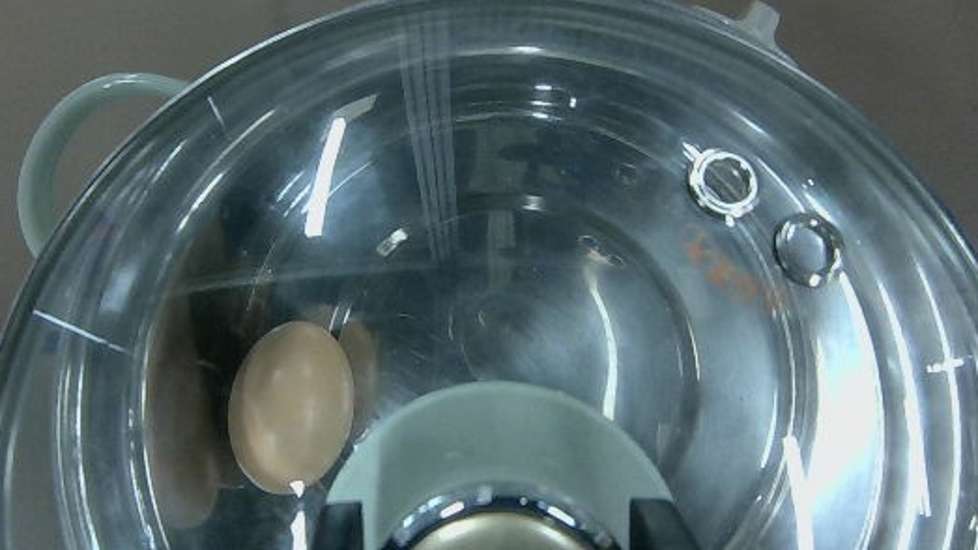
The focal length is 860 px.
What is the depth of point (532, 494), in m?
0.140
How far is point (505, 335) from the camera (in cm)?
30.8
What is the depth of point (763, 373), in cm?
27.1
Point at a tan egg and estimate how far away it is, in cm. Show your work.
Position in the image: (290, 403)
Opposite edges: (290, 322), (290, 492)
Size in the image = 492 - 322 = 170 px
True size ≈ 5.5 cm
Depth = focal length * true size / size in the image = 860 * 5.5 / 170 = 27.8 cm
